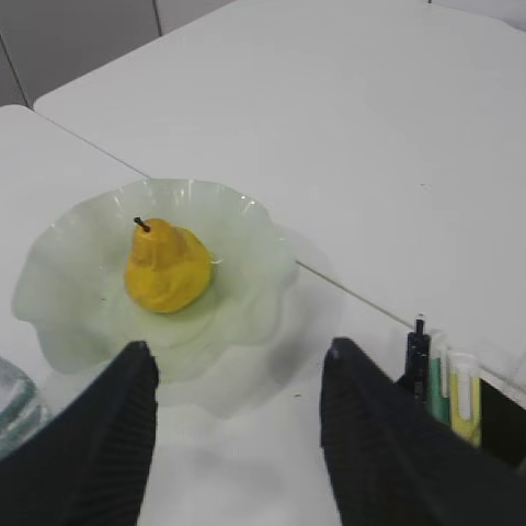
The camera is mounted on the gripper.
the yellow pear at [168, 266] measured width ... 7 cm
deeper object, the pale green wavy plate at [43, 297] vs the yellow-green knife at [464, 398] ... The pale green wavy plate
nearest to cam (the yellow pear at [168, 266]|the dark pen at [416, 355]) ... The dark pen
the yellow-green knife at [464, 398] distance from the yellow pear at [168, 266] ... 23 cm
